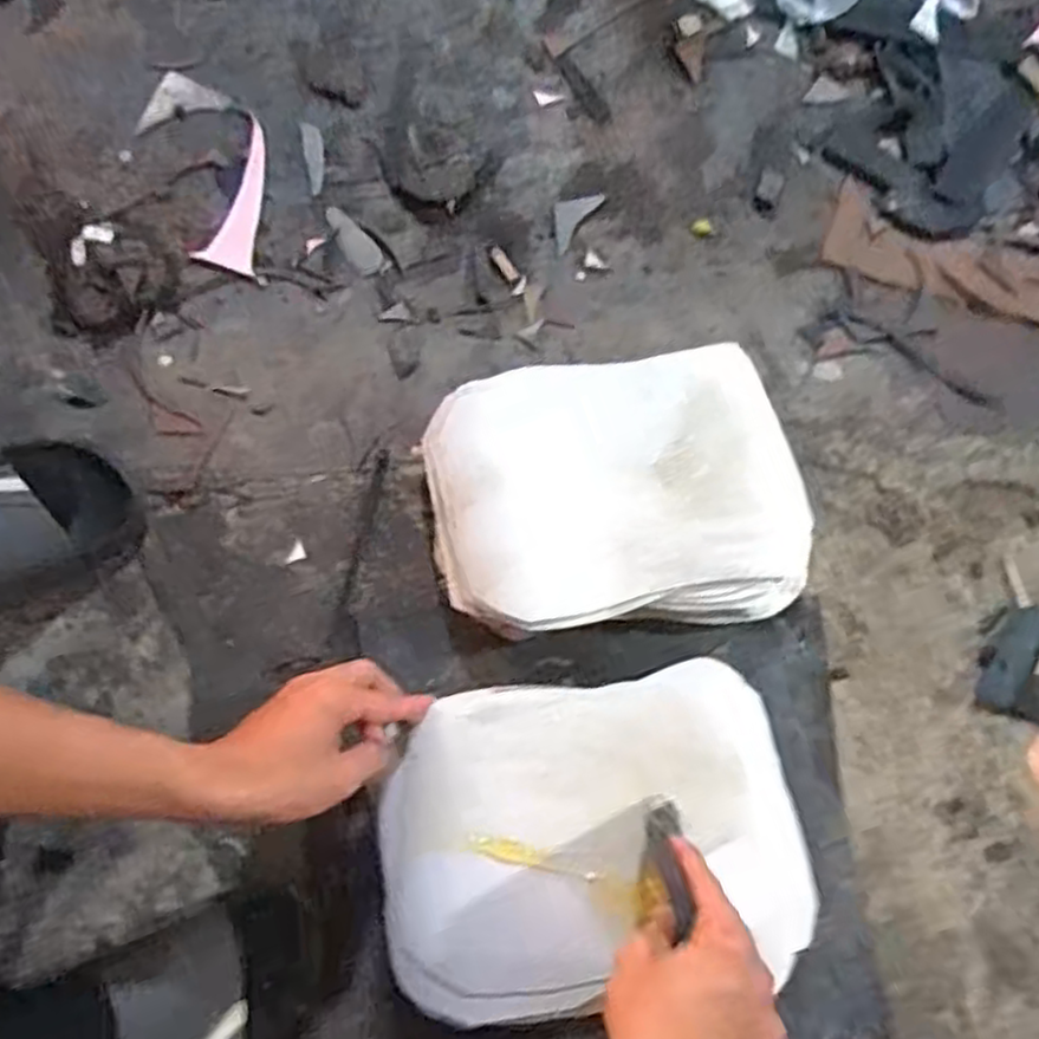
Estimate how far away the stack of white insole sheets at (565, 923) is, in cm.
55.0
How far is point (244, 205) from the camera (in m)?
0.761
